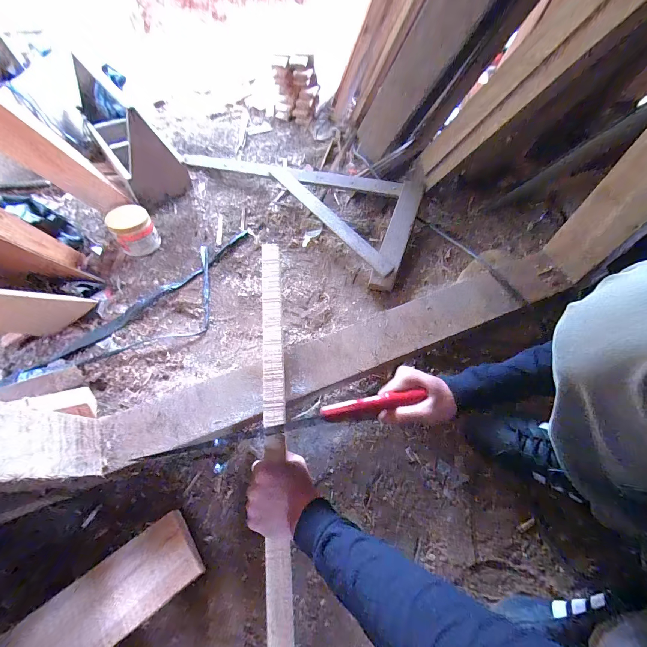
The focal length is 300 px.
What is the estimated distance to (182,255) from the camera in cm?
83.3

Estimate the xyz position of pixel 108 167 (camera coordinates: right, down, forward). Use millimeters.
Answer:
(-717, -521, 1003)

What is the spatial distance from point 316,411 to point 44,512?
45.7 centimetres

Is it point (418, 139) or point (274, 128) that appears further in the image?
point (274, 128)

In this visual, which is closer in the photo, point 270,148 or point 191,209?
point 191,209

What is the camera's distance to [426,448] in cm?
53.3

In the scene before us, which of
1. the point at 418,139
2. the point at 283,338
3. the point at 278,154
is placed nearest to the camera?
the point at 283,338

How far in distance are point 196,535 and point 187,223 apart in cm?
79.0

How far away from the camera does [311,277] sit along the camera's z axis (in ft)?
2.595

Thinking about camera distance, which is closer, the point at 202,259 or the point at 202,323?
the point at 202,323

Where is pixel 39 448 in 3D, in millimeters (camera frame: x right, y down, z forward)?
(-346, 152, 367)

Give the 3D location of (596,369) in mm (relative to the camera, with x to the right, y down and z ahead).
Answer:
(185, 31, 203)

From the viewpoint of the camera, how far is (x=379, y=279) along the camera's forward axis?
0.722 m

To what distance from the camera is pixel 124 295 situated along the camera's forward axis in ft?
2.436

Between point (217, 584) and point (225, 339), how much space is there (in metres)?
0.438

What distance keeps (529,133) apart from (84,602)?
1.133 m

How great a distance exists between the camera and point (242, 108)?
1.200 m

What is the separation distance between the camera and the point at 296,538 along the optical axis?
37.1 cm

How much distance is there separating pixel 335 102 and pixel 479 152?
0.704m

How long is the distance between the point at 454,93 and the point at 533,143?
0.258 metres

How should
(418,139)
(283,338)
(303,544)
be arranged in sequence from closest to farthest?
(303,544) < (283,338) < (418,139)

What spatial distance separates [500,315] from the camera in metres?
0.548

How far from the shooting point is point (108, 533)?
46.9 centimetres
